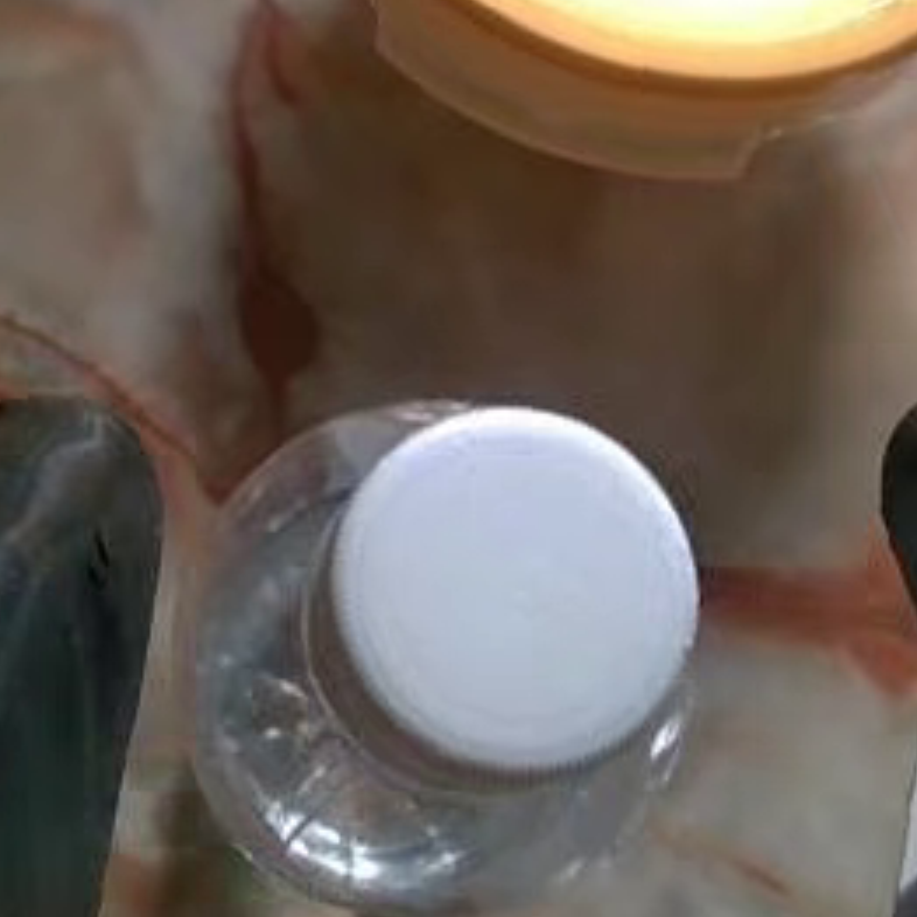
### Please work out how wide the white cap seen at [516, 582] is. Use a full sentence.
The white cap seen at [516, 582] is roughly 27 millimeters across.

